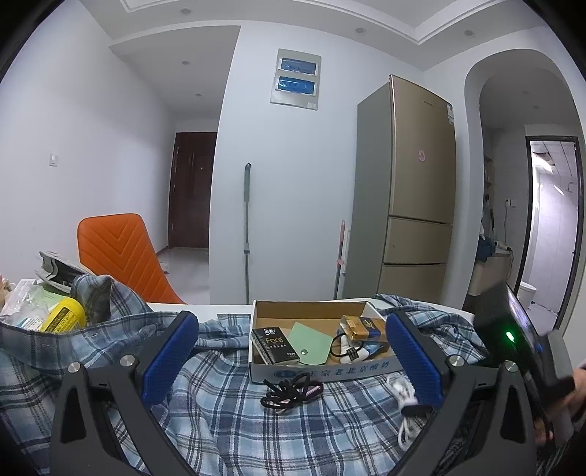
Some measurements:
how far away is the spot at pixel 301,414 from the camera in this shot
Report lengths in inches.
8.5 in.
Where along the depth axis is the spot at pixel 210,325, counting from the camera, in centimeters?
37.2 cm.
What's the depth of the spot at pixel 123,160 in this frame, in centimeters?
187.1 cm.
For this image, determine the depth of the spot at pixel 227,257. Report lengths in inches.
56.5 in.
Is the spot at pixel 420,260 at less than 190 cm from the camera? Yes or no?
Yes.
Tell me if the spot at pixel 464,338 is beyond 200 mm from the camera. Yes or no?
Yes.
